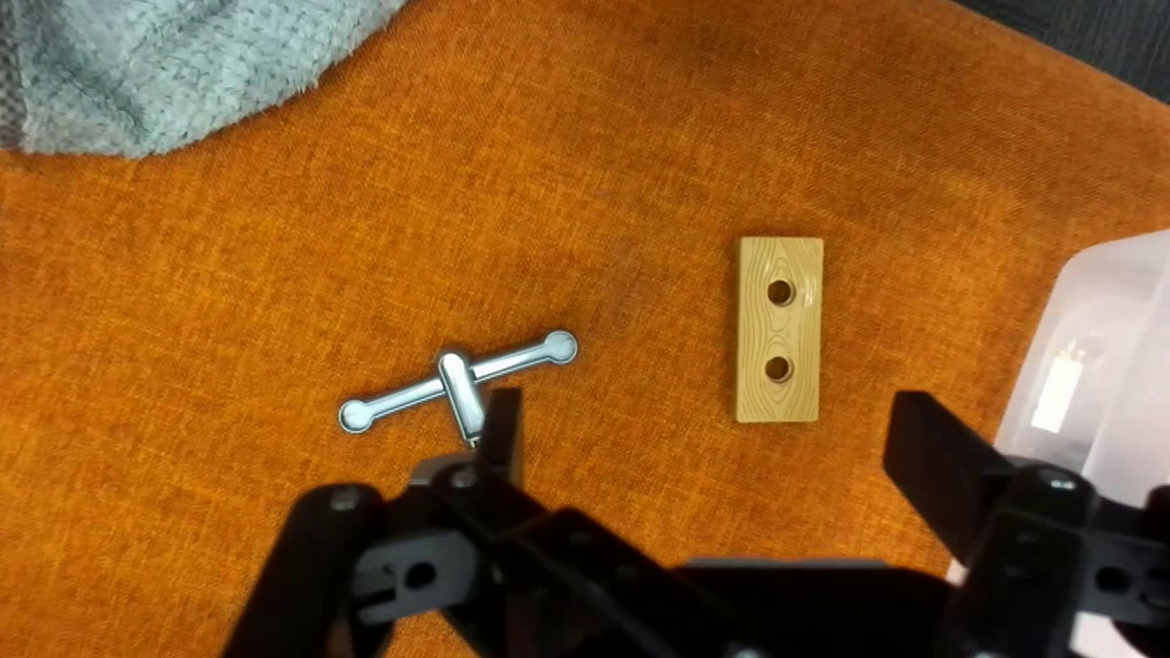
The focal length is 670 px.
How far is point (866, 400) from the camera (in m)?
0.331
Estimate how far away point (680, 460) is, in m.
0.331
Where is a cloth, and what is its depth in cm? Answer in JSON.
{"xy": [193, 73], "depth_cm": 28.1}
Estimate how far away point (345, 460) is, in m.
0.324
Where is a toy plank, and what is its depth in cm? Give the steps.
Location: (780, 331)
Endpoints: (777, 422), (780, 237)
Span in pixels = sqrt((780 - 777)^2 + (422 - 237)^2) = 185 px
True span: about 8.8 cm
Depth = focal length * true span / span in pixels = 670 * 8.8 / 185 = 31.9 cm
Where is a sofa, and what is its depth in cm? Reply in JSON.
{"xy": [640, 210], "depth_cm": 32.0}
